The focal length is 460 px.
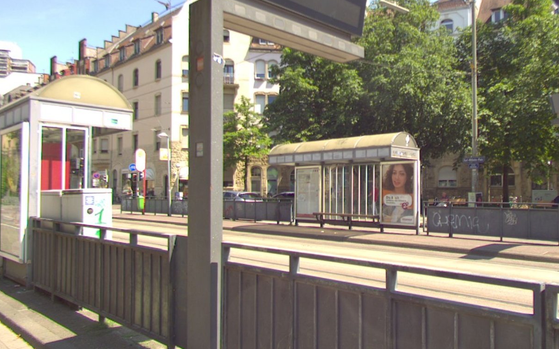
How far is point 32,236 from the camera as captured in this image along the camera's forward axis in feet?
21.4

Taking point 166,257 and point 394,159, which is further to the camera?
point 394,159

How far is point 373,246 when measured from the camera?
1178 centimetres

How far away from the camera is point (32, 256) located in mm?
6502

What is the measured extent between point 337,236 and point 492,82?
639 inches

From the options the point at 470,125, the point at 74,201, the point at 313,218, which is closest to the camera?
the point at 74,201

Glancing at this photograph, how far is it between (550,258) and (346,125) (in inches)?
753

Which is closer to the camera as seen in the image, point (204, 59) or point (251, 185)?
point (204, 59)

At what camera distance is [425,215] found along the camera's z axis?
12.7 metres

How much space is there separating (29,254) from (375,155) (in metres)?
8.56

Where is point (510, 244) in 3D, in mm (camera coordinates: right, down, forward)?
(5587, 1645, 10583)

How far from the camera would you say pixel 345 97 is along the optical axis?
25.9 m

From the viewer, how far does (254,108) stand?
46477 mm

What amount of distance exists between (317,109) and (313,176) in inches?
622

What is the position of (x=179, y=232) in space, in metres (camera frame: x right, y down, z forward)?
(-3.55, 2.05, 17.27)

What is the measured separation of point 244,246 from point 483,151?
56.4 ft

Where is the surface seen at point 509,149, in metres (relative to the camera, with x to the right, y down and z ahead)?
(13.27, -1.41, 25.34)

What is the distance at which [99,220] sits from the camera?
5.50 meters

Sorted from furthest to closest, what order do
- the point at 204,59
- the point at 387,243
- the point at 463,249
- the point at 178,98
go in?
the point at 178,98
the point at 387,243
the point at 463,249
the point at 204,59

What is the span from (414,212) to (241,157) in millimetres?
31100

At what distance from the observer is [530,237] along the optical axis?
1054 centimetres

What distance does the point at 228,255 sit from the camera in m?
10.8

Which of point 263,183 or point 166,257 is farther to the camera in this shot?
point 263,183
